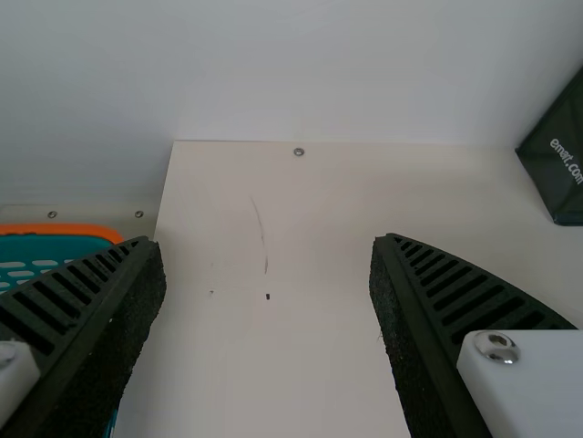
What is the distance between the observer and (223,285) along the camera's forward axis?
1.211ft

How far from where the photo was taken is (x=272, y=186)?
0.45 meters

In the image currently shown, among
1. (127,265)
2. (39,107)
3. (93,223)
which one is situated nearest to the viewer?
(127,265)

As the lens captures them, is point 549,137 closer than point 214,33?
No

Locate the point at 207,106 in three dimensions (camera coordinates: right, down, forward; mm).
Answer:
(-104, -131, 436)

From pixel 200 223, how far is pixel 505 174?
404 mm

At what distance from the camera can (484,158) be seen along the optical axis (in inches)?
19.38

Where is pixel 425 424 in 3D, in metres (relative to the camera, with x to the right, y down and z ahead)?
(0.026, 0.041, 0.069)

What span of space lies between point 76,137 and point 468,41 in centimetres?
49.3

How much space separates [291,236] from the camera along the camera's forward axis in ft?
1.33

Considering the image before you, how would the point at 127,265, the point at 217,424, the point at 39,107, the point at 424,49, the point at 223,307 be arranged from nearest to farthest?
1. the point at 127,265
2. the point at 217,424
3. the point at 223,307
4. the point at 424,49
5. the point at 39,107

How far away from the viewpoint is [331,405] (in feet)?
1.02

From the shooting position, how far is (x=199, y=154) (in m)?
0.47

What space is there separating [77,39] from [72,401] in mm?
408

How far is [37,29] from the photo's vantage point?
1.160ft

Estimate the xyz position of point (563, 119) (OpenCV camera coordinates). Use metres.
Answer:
(0.331, -0.114, 0.427)

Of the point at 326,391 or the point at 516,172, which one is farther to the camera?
the point at 516,172

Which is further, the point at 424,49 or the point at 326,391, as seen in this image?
the point at 424,49

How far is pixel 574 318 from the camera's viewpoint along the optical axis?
369 millimetres

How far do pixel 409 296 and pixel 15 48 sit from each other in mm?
468

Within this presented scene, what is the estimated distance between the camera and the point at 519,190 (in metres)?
0.46

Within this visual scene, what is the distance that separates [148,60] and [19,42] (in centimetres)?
12.7

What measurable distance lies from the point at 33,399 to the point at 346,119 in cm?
44.3
